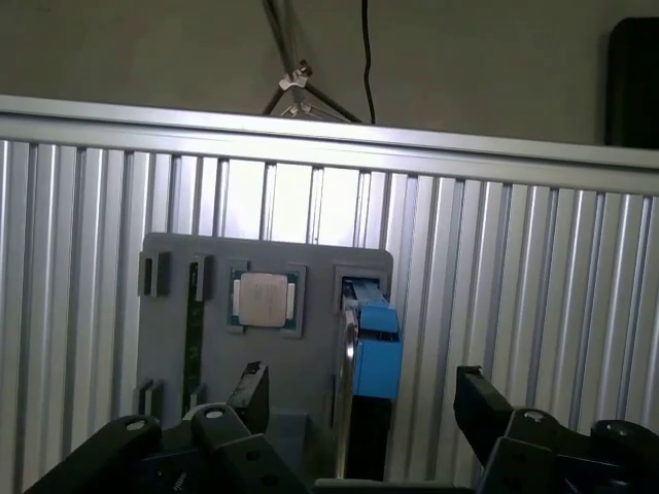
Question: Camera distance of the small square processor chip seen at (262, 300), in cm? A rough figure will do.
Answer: 32 centimeters

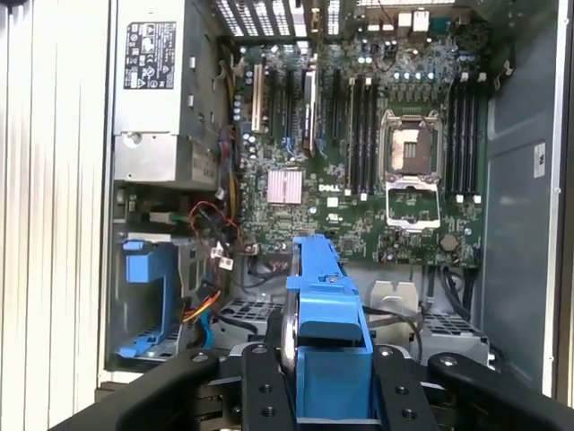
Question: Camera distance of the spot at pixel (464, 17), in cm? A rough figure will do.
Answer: 42 centimeters

